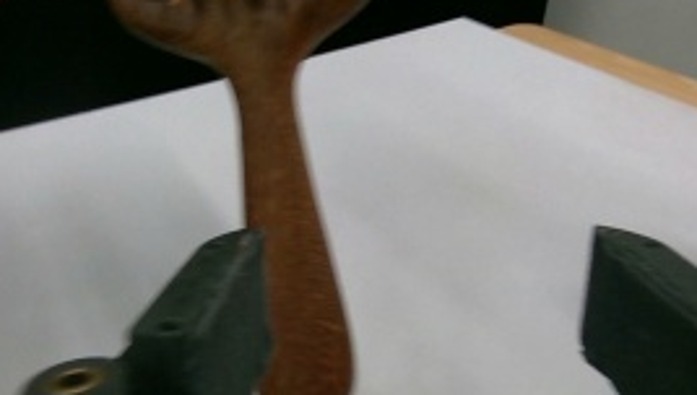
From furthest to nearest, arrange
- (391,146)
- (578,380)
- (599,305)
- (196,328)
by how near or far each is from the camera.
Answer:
1. (391,146)
2. (578,380)
3. (599,305)
4. (196,328)

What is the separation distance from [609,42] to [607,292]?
1693mm

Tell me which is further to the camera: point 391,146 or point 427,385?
point 391,146

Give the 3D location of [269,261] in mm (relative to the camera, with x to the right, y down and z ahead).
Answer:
(-22, 18, 157)

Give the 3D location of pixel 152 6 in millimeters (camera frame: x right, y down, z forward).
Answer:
(-53, -51, 159)

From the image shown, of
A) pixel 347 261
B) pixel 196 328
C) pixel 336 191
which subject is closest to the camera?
pixel 196 328

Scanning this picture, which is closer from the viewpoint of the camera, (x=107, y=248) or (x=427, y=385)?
(x=427, y=385)

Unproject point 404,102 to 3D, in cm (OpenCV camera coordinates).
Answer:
(4.4, -7.2, 43.9)

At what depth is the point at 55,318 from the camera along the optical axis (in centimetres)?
26.6

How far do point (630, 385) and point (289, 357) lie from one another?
0.09m

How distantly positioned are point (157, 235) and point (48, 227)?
0.07 meters

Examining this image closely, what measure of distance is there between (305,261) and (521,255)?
165mm

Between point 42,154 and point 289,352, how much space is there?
316 millimetres

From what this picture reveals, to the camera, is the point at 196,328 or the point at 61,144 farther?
the point at 61,144

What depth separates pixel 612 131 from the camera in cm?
38.9

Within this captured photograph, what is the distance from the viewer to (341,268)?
284mm

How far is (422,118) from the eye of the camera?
1.365 ft

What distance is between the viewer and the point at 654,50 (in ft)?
4.82

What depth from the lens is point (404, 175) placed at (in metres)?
0.35

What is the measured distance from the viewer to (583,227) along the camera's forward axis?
302 mm

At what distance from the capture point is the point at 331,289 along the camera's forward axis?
0.515ft

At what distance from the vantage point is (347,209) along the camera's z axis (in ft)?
1.07

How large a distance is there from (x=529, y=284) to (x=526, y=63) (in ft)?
0.93
